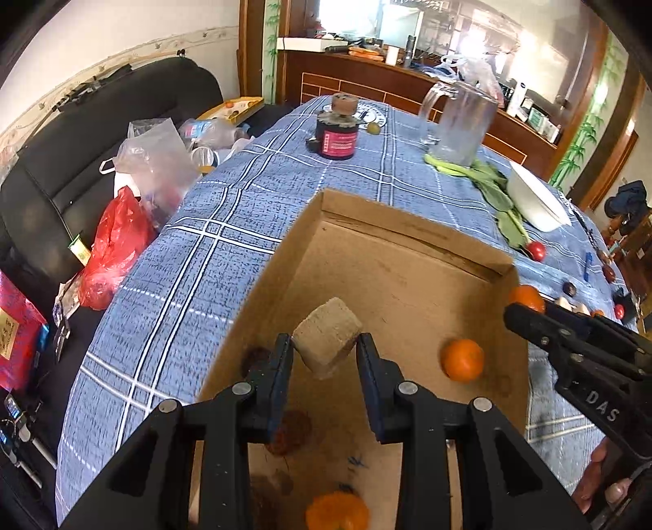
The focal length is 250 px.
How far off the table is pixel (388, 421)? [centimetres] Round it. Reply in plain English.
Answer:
Measured up from the table, pixel (388, 421) is at 10 centimeters.
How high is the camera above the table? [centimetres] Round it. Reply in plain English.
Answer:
The camera is 17 centimeters above the table.
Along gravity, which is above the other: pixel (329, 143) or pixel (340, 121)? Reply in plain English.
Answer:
Of pixel (329, 143) and pixel (340, 121), pixel (340, 121) is higher.
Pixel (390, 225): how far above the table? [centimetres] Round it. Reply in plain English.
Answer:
Pixel (390, 225) is 2 centimeters above the table.
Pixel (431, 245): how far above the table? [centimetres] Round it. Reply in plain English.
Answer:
Pixel (431, 245) is 2 centimeters above the table.
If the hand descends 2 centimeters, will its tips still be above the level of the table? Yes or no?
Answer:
yes
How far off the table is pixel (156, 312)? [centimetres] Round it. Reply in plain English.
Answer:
Pixel (156, 312) is 0 centimeters above the table.
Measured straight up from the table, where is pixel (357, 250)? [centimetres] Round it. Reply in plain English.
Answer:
Measured up from the table, pixel (357, 250) is at 0 centimeters.
